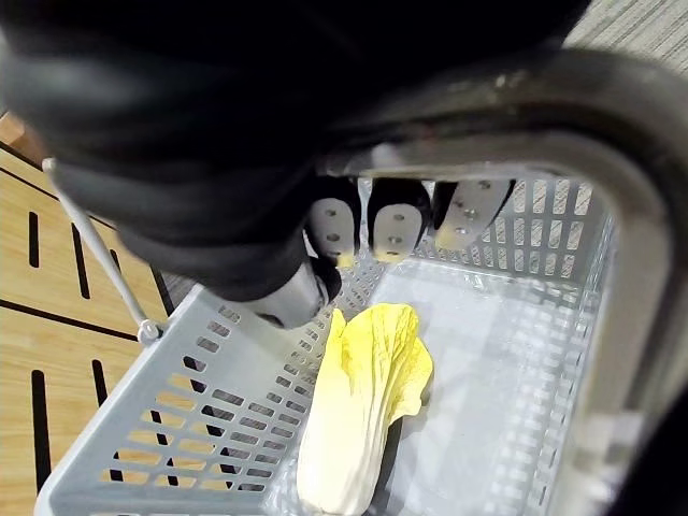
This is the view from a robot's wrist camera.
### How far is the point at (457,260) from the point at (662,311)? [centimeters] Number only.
31.3

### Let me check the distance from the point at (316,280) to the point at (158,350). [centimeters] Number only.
15.8

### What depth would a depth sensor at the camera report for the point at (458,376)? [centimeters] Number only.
29.5

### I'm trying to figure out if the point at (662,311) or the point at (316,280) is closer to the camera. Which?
point at (662,311)

